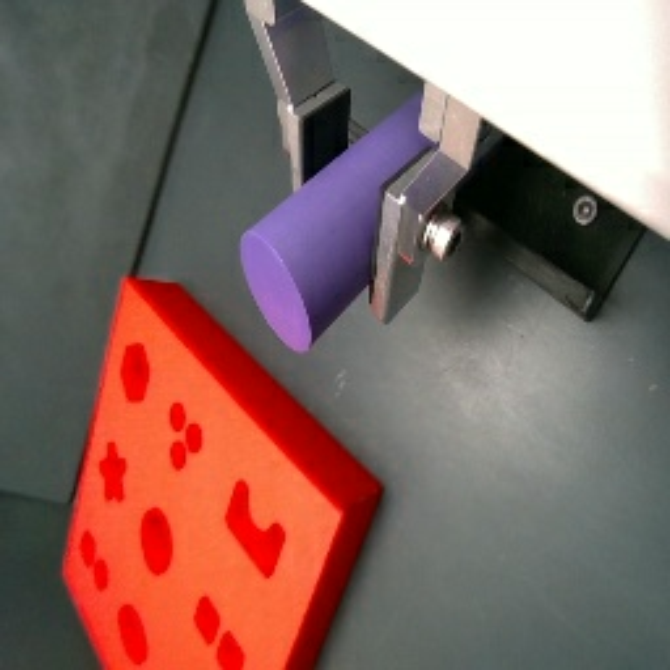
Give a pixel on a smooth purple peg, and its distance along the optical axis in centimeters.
x=315, y=239, 13 cm
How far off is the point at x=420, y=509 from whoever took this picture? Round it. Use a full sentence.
The point at x=420, y=509 has a depth from the camera of 24 cm.
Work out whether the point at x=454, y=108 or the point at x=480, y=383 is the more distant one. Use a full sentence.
Comparing how far the point at x=454, y=108 and the point at x=480, y=383 are from the camera, the farther is the point at x=480, y=383.
